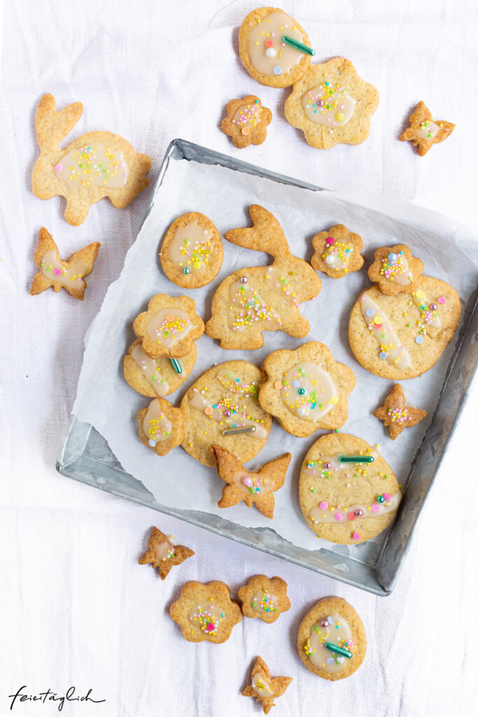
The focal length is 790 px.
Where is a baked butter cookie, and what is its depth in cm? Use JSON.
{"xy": [262, 289], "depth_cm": 42.6}
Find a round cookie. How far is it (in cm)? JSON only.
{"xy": [346, 490], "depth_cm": 42.8}
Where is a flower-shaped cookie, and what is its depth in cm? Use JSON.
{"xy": [332, 105], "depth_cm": 43.1}
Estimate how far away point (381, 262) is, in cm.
41.5
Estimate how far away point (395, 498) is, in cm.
42.3
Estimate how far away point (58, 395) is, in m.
0.453
